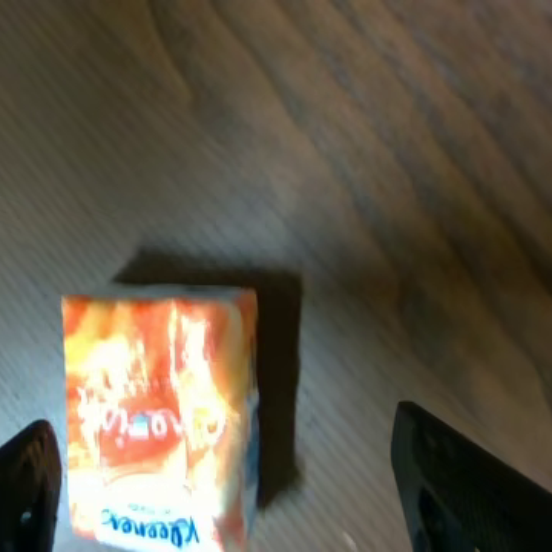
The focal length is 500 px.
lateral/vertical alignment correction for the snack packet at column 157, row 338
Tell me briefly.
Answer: About 0.5 inches to the left and 0.2 inches up.
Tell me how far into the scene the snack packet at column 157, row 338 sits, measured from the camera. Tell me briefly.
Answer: Close to 4.8 inches.
